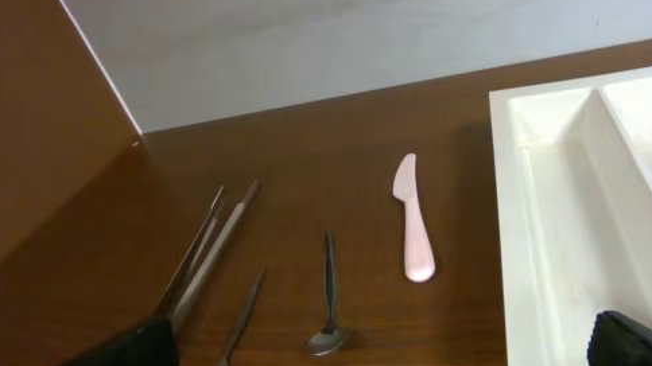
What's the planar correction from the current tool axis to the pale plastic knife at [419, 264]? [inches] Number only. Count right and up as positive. [0.9, -4.8]
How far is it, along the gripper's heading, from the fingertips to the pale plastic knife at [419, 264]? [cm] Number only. 18.9
